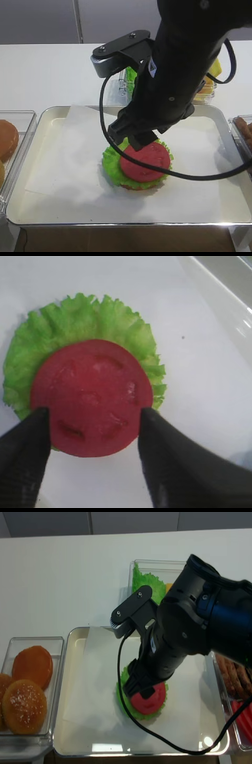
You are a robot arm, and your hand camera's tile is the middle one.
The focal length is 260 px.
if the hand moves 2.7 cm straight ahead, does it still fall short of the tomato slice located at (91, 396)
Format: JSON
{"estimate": true}
